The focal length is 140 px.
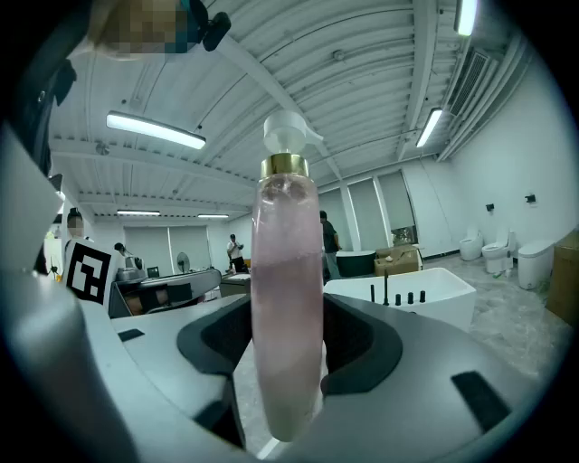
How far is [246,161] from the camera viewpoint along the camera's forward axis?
2.41 meters

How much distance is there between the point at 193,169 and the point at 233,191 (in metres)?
1.73

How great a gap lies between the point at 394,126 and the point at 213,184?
4.08 metres

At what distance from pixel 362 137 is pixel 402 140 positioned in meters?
0.97

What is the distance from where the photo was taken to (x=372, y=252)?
302.2 cm

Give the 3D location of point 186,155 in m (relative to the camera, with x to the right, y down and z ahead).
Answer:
(-1.693, -1.201, 1.755)

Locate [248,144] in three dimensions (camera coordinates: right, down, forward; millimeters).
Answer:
(-677, -1373, 1941)

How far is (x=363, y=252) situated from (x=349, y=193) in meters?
1.76

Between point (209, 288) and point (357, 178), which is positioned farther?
point (357, 178)

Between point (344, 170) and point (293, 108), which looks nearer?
point (293, 108)

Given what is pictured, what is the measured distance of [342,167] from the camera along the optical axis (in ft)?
11.04

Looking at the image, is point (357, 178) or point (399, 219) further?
point (357, 178)

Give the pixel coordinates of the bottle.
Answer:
(288, 297)

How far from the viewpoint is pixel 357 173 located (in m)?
3.34

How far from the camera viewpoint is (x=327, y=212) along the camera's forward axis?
4.16 metres

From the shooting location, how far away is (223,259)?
19.236ft

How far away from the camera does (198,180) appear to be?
2.61 m

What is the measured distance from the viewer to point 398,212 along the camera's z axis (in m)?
3.08
